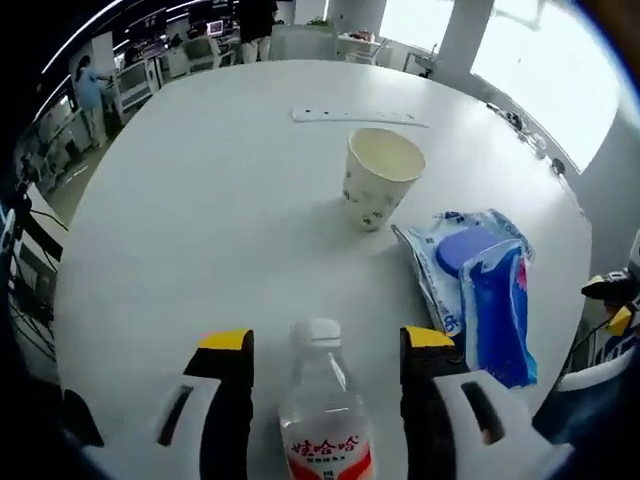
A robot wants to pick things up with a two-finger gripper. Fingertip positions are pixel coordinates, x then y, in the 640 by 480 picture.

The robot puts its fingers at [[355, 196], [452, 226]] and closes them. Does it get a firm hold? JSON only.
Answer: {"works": false, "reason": "finger_hits_object"}

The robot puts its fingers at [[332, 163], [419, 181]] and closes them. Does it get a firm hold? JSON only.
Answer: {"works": true}

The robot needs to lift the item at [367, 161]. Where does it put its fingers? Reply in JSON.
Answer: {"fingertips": [[332, 157], [423, 195]]}

